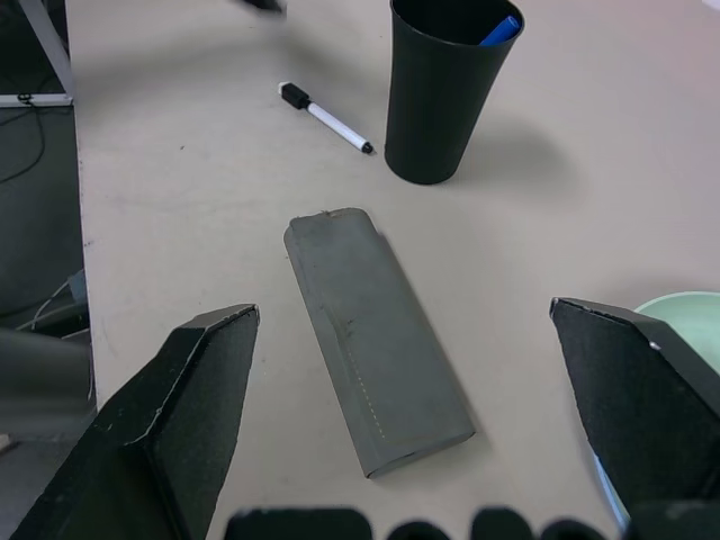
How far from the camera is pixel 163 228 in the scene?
29.8cm

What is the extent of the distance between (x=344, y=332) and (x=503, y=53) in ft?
0.60

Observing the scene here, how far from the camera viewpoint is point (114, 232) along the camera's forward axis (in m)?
0.29

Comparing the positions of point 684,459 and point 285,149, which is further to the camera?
point 285,149

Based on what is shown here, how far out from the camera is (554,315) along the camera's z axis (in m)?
0.10

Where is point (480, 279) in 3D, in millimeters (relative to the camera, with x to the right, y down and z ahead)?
(83, 6, 289)

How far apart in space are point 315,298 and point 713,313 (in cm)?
23.7

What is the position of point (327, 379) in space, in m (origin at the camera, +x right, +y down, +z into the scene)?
(-0.014, 0.061, 0.247)

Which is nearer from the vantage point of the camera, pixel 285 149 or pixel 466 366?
pixel 466 366

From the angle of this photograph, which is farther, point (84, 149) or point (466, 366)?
point (84, 149)

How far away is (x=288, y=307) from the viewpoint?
27.1 cm

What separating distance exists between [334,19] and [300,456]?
0.42 metres

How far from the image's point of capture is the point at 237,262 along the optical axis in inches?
11.27

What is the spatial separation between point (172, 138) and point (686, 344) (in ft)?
1.18

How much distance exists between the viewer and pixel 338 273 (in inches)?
10.14

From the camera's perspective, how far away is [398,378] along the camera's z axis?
22.5 centimetres

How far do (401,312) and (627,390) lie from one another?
17.1 centimetres

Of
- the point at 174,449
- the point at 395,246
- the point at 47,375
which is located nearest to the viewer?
the point at 174,449

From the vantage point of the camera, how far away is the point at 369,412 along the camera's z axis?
0.21 meters

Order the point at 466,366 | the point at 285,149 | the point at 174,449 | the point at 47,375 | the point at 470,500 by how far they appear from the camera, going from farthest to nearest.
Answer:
1. the point at 47,375
2. the point at 285,149
3. the point at 466,366
4. the point at 470,500
5. the point at 174,449

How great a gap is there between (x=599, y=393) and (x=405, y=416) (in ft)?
0.46

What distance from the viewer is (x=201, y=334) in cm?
7.7

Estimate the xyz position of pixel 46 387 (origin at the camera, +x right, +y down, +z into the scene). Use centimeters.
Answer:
(-28.0, 10.7, 40.1)
